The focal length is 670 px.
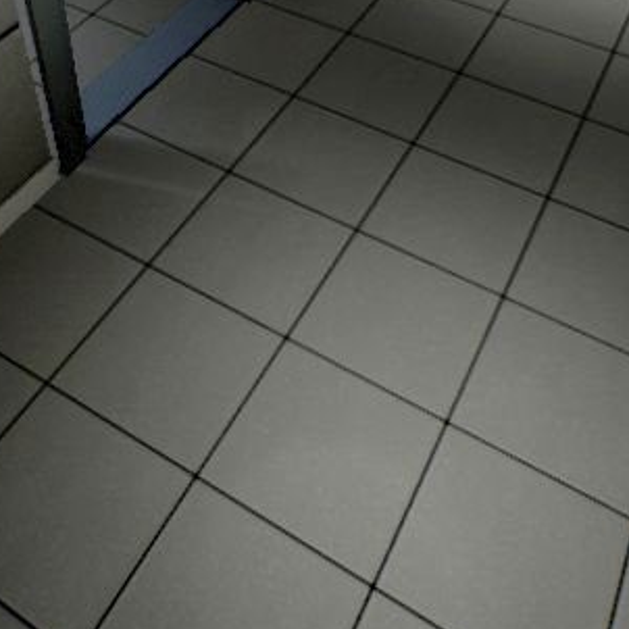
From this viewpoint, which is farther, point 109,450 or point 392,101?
point 392,101

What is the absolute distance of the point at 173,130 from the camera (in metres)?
2.43

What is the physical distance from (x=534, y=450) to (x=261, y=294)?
2.86ft

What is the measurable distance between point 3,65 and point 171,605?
1.49 m

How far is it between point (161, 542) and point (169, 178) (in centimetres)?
125

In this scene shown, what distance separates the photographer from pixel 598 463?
6.40 ft

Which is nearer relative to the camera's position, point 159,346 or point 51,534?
point 51,534

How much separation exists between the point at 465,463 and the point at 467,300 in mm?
539

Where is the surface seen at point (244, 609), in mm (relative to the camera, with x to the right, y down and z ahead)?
(-174, 686, 1582)

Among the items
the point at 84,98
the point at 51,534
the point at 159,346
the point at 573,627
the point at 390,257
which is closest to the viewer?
the point at 51,534

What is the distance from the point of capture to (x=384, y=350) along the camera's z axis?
80.2 inches

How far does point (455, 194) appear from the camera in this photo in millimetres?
2441

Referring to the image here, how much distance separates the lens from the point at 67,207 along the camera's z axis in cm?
215

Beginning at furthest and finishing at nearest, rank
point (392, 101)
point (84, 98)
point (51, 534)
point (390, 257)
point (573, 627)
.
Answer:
point (392, 101)
point (84, 98)
point (390, 257)
point (573, 627)
point (51, 534)

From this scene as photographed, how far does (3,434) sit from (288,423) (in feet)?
2.54

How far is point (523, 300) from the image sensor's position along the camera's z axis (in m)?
2.22

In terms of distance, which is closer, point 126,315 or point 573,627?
point 573,627

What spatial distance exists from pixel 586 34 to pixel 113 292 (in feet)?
7.86

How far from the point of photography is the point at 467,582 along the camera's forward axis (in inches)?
67.5

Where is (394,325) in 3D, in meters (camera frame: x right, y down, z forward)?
(0.22, 0.03, 2.09)

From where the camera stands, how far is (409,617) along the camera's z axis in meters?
1.64

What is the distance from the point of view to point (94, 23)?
8.92 ft

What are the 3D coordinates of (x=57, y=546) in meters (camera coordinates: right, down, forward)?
(-0.63, 0.57, 1.57)
